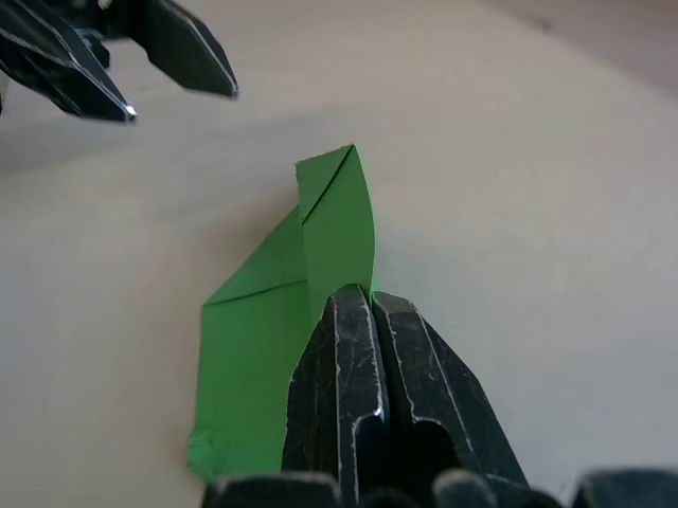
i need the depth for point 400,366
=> Maybe 6.4 cm.
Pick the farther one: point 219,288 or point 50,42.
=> It would be point 219,288.
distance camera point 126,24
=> I'd say 15.9 cm.
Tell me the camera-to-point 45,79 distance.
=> That's 14.4 cm.
